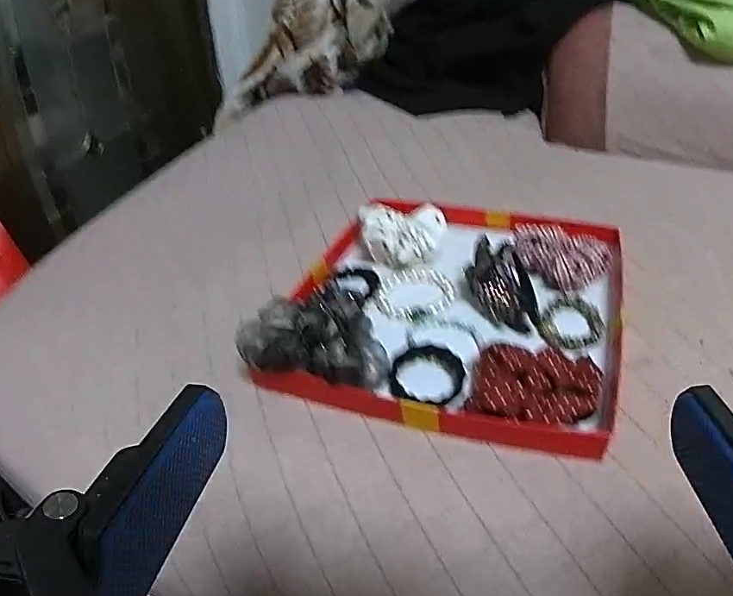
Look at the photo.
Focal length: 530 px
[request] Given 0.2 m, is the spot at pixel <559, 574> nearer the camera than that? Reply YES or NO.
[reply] NO
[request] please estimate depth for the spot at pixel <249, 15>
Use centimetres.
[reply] about 120.8 cm
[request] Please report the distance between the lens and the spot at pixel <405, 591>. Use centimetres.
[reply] about 27.0 cm
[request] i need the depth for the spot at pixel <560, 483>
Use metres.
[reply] about 0.306 m
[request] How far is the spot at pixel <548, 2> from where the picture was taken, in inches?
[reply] about 28.0 in
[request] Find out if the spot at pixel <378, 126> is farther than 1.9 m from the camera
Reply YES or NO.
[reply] NO
